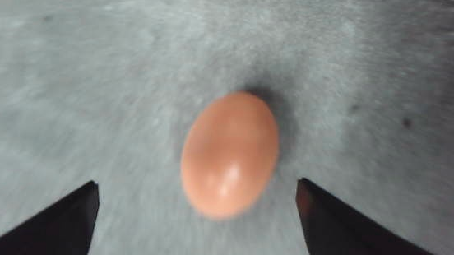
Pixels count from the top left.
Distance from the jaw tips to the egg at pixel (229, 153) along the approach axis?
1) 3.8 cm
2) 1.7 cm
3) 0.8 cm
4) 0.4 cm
1)
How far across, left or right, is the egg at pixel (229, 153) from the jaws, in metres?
right by 0.013 m
